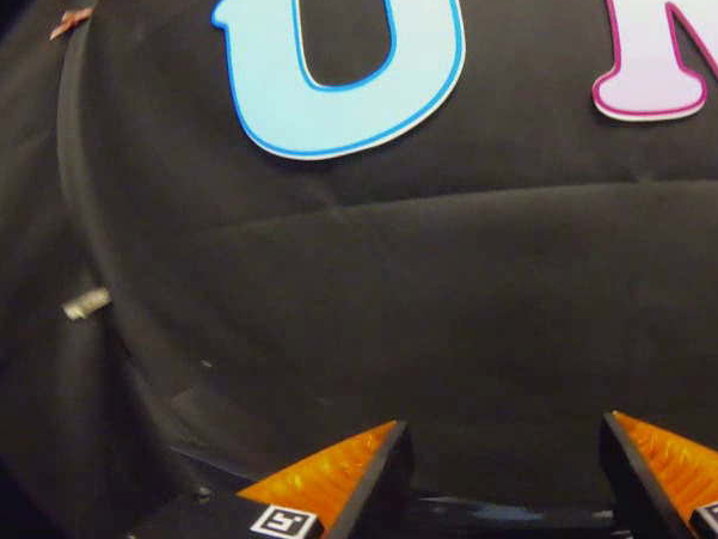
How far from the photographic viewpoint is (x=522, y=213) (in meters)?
0.338

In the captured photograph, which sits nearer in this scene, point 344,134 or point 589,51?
point 589,51

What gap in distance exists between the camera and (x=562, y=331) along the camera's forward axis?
373 mm

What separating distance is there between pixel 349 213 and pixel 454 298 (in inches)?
6.02

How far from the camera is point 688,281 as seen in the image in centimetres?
28.7

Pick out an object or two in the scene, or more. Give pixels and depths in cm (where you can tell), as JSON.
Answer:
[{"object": "booth wall", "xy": [520, 299], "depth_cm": 37.6}, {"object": "small square marker", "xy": [286, 522], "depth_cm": 7.5}, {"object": "short metal fitting", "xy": [86, 304]}]

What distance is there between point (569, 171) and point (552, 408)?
0.339m

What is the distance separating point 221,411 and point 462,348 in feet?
2.010

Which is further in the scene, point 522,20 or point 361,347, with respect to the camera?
point 361,347

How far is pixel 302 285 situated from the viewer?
0.489 m

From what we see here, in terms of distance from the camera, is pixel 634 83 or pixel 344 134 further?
pixel 344 134

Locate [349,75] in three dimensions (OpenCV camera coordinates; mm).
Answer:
(-27, -219, 353)

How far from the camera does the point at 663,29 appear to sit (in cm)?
20.5

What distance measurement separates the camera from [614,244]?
1.016 feet

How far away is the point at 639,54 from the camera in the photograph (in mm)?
228

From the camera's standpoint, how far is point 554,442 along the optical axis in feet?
1.484

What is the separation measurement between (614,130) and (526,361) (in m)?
0.304

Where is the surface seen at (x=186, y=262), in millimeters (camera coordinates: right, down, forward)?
(-281, -12, 582)
